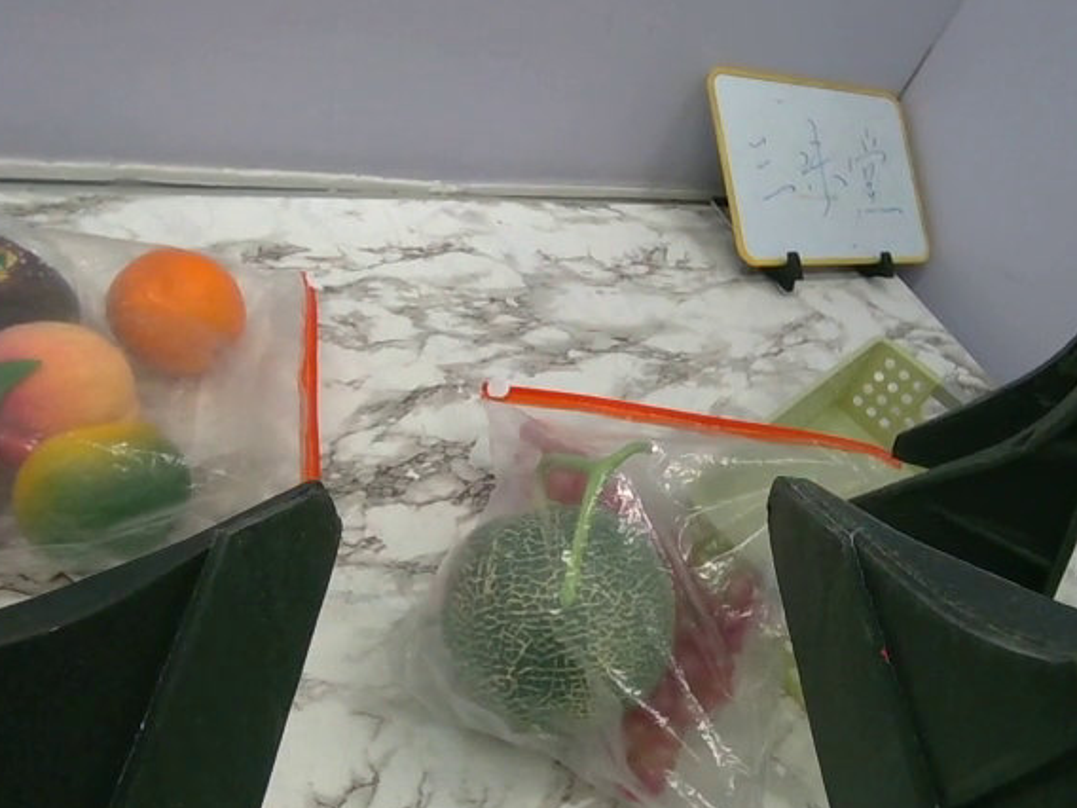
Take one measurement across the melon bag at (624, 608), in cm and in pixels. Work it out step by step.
True size: about 20.3 cm
Edge pixels: (566, 765), (697, 415)
Apparent size = sqrt((697 - 566)^2 + (765 - 415)^2) = 374 px
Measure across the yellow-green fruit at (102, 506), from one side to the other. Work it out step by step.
True size: about 6.1 cm
Edge pixels: (102, 425), (102, 550)
Apparent size = 550 - 425 = 125 px
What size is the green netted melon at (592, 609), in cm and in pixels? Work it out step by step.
True size: about 10.9 cm
Edge pixels: (449, 648), (672, 588)
Apparent size = sqrt((672 - 449)^2 + (648 - 588)^2) = 231 px
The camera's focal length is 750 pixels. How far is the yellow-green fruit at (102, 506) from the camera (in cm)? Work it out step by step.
Distance = focal length * true size / apparent size = 750 * 6.1 / 125 = 36.6 cm
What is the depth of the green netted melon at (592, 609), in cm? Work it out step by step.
Distance = focal length * true size / apparent size = 750 * 10.9 / 231 = 35.4 cm
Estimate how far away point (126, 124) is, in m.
0.583
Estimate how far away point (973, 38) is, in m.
0.823
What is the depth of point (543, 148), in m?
0.761
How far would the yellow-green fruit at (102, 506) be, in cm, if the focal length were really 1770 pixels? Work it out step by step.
Distance = focal length * true size / apparent size = 1770 * 6.1 / 125 = 86.4 cm
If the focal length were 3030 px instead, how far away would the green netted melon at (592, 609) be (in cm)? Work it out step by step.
Distance = focal length * true size / apparent size = 3030 * 10.9 / 231 = 143.0 cm
